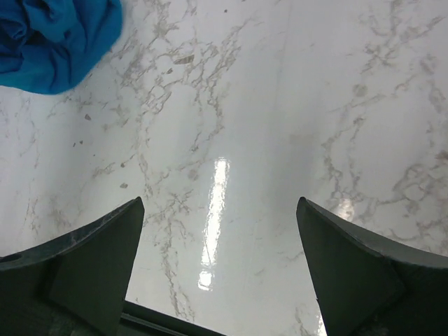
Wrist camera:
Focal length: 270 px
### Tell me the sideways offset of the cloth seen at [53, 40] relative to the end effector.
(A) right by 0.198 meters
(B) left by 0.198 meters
B

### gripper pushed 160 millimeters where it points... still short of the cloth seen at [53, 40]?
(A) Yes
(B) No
A

